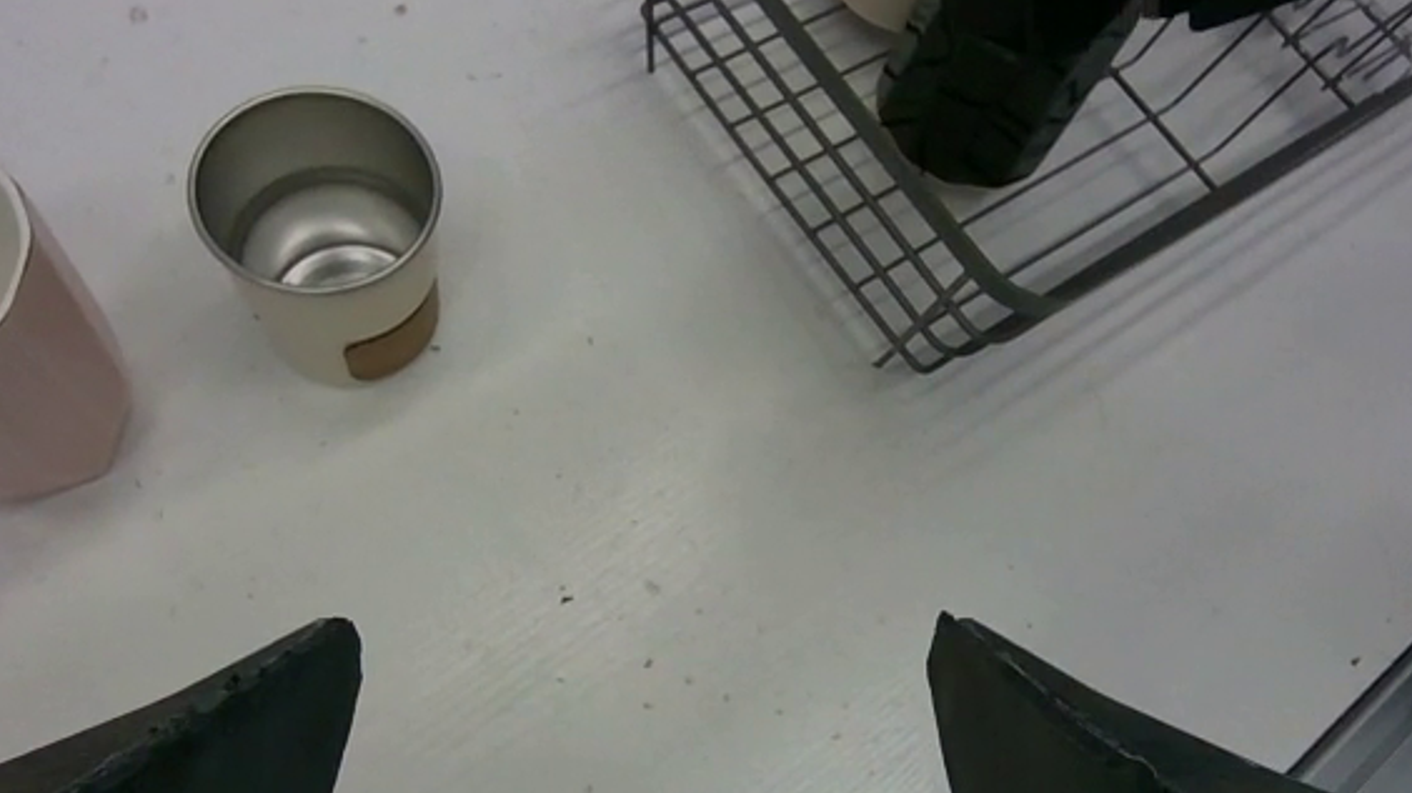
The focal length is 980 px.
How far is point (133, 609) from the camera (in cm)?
33.7
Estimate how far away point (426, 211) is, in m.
0.330
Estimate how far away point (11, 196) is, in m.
0.258
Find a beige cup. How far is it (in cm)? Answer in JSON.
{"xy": [314, 186], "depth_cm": 34.5}
